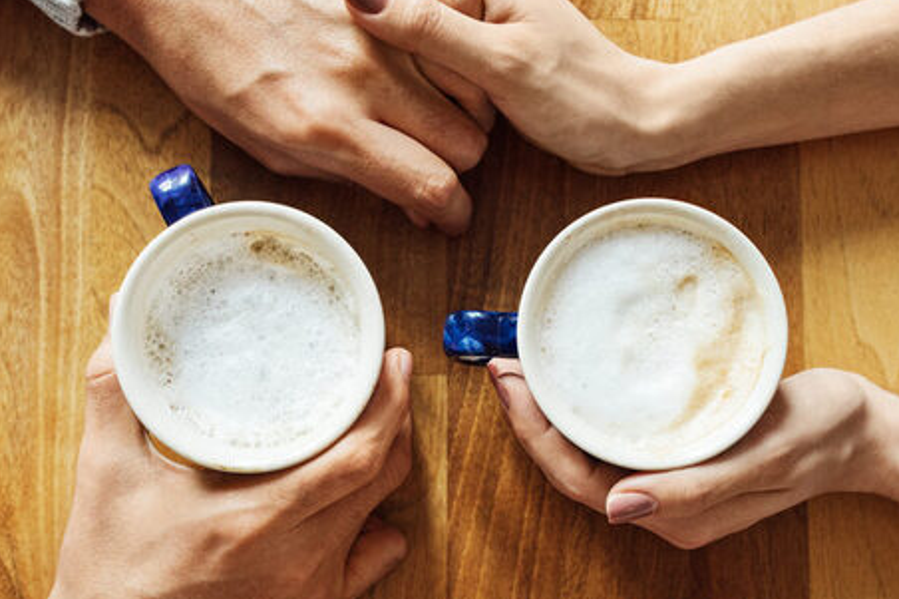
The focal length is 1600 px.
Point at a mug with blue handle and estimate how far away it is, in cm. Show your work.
Location: (532, 331)
Edges: (444, 339), (786, 327)
Apparent span = sqrt((786 - 444)^2 + (339 - 327)^2) = 342 px
Real span: about 11.7 cm
Depth = focal length * real span / apparent span = 1600 * 11.7 / 342 = 54.7 cm
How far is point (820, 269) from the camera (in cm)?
61.1
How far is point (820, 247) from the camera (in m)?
0.612
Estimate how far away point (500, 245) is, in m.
0.607
